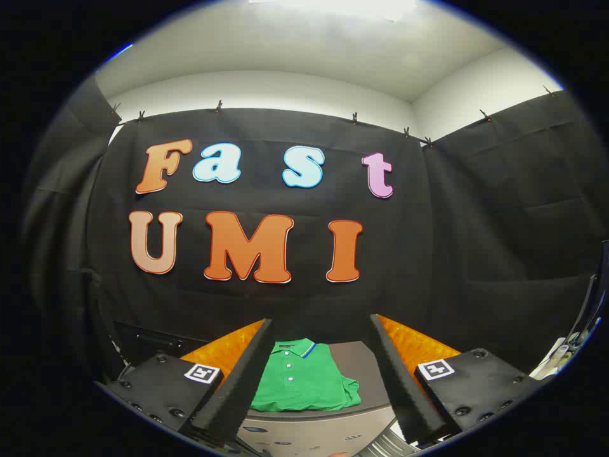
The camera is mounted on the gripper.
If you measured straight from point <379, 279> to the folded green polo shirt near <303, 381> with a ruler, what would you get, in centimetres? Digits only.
77.0
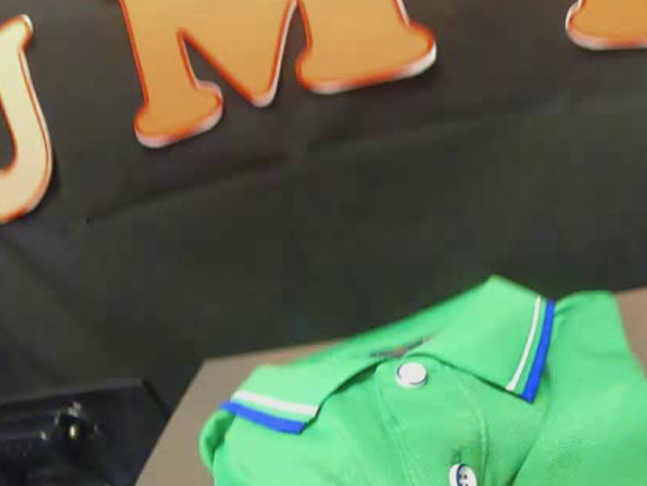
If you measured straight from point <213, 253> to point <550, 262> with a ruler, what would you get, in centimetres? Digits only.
45.2
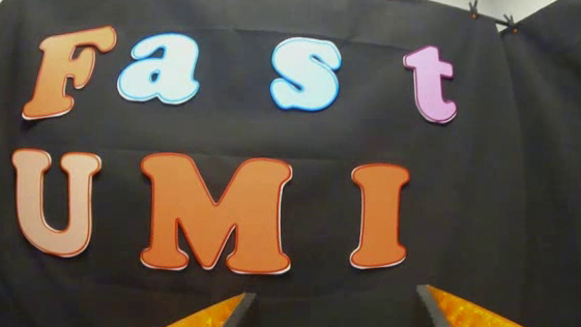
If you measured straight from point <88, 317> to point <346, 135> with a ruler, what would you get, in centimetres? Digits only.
99.4
